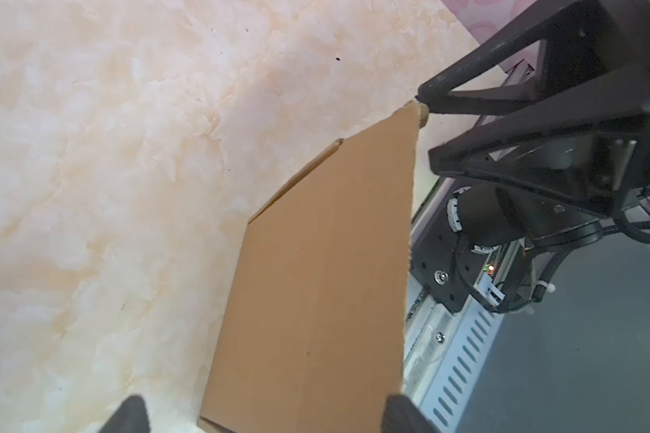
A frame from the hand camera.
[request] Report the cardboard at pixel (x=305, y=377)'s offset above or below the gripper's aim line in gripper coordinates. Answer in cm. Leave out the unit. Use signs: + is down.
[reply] 6.6
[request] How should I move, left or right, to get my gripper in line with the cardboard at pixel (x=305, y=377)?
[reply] right
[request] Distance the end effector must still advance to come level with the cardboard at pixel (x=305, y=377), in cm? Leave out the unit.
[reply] 6.4
